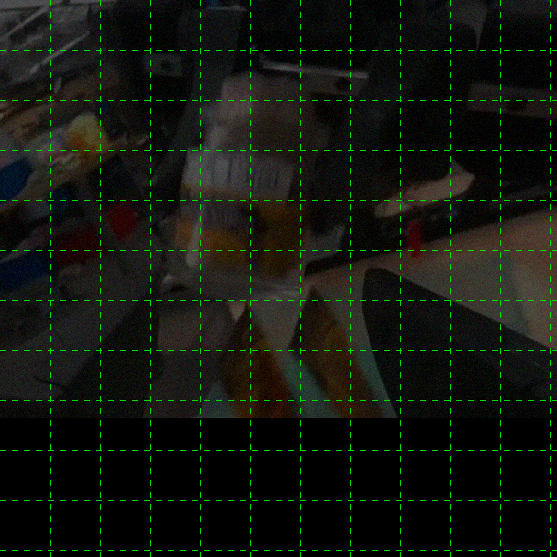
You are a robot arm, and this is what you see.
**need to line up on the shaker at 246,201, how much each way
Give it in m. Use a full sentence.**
The planar move that aligns the end effector with the shaker at 246,201 is 0.003 metres left and 0.013 metres up.

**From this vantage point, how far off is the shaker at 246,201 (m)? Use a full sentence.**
The z-distance from the camera to the shaker at 246,201 is 0.126 metres.

